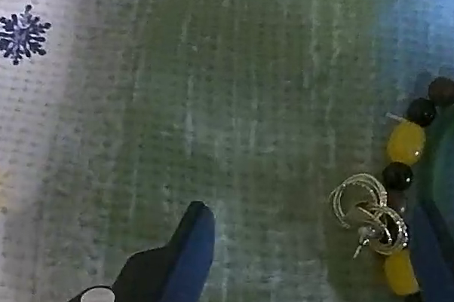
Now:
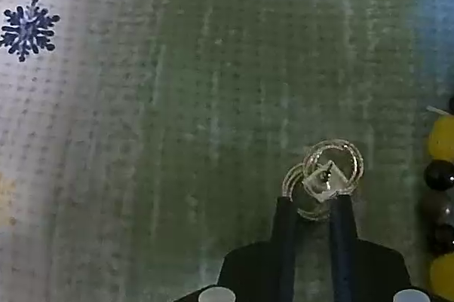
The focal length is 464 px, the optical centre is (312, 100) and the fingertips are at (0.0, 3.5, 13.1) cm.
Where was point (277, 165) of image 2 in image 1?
[245, 161]
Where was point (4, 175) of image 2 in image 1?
out of view
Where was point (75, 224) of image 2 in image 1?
[60, 212]
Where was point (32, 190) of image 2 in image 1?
[23, 181]
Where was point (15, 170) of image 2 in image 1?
[8, 163]
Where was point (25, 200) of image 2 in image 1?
[16, 190]
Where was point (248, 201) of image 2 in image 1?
[217, 192]
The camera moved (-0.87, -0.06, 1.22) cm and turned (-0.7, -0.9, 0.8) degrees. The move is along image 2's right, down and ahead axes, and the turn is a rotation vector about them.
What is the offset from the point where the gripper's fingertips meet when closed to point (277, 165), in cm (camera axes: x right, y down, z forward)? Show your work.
Match in image 1: (245, 161)
Lens distortion: small
With the camera's turn undone = (245, 161) rotated by (0.7, 0.9, -0.8) degrees = (253, 156)
Disparity in x = 253 - 277 = -24 px
Pixels from centre = 253 - 312 = -59 px
Depth = (focal length × move right - pixels from centre × move ahead) / disparity = (464 × (-0.87) - (-59) × 1.22) / (-24) = (-403.68 - (-71.98)) / (-24) = -331.7 / (-24) = 13.8 cm
Right of the camera = (x - centre x) × depth / focal length = (277 - 312) × 13.8 / 464 = -1.0 cm
Down from the camera = (y - centre y) × depth / focal length = (165 - 100) × 13.8 / 464 = 1.9 cm
From the fingertips = (right, down, depth) - fingertips = (-1.0, 1.9, 13.8) - (0.0, 3.5, 13.1) = (-1.0, -1.6, 0.7) cm
Between the fingers? maybe
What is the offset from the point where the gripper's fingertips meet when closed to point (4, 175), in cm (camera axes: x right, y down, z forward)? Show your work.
Match in image 1: out of view, so can't triangulate
Depth by eye ≈ 11.3 cm
Right of the camera ≈ -9.0 cm
Down from the camera ≈ 2.2 cm
From the fingertips = (right, down, depth) - fingertips = (-9.0, 2.2, 11.3) - (0.0, 3.5, 13.1) = (-9.0, -1.3, -1.8) cm
Between the fingers? no
